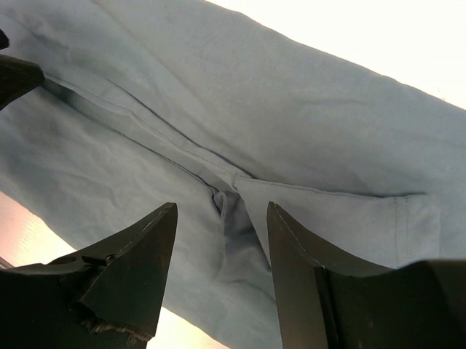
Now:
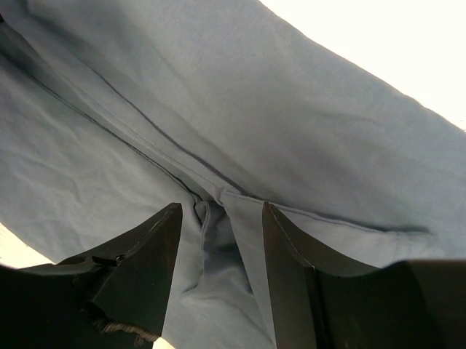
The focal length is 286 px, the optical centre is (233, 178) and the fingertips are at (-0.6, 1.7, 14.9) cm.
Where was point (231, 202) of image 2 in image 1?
[244, 185]
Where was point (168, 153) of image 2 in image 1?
[188, 149]
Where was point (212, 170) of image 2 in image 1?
[226, 160]
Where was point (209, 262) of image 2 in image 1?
[229, 244]
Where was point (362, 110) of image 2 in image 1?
[346, 93]
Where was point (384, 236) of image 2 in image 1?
[382, 202]
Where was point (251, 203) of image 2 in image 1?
[261, 185]
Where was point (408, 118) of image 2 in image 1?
[388, 94]
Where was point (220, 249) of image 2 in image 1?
[238, 232]
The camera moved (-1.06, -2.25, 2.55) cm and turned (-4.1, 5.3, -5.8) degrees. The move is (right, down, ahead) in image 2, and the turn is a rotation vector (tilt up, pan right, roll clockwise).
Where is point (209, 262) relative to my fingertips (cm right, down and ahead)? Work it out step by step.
Same point in image 1: (229, 244)
Lens distortion: small
Corrected for the turn = (229, 244) rotated by (4.1, -5.3, 5.8) degrees = (197, 221)
Shift in y = 221 − 262 = -41 px
Pixels from centre = 221 − 178 = 43 px
Depth = (focal length × move down − pixels from centre × move ahead) / shift = (286 × (-2.25) − 43 × 2.55) / (-41) = (-643.5 − 109.65) / (-41) = -753.15 / (-41) = 18.4 cm
Right of the camera = (x − centre x) × depth / focal length = (209 − 233) × 18.4 / 286 = -1.5 cm
Down from the camera = (y − centre y) × depth / focal length = (262 − 178) × 18.4 / 286 = 5.4 cm
Offset = (right, down, depth) − fingertips = (-1.5, 5.4, 18.4) − (-0.6, 1.7, 14.9) = (-0.9, 3.7, 3.5) cm
If I closed now, would that point be between the fingertips? no
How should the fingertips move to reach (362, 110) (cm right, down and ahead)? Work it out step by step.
Same point in image 1: (346, 93)
Lens distortion: small
Corrected for the turn = (346, 93) rotated by (4.1, -5.3, 5.8) degrees = (327, 84)
Shift in x = 327 − 362 = -35 px
Pixels from centre = 327 − 233 = 94 px
Depth = (focal length × move right − pixels from centre × move ahead) / shift = (286 × (-1.06) − 94 × 2.55) / (-35) = (-303.16 − 239.7) / (-35) = -542.86 / (-35) = 15.5 cm
Right of the camera ≈ 7.1 cm
Down from the camera ≈ -3.8 cm
Offset = (right, down, depth) − fingertips = (7.1, -3.8, 15.5) − (-0.6, 1.7, 14.9) = (7.7, -5.5, 0.6) cm
If I closed now, would that point be between the fingertips? no
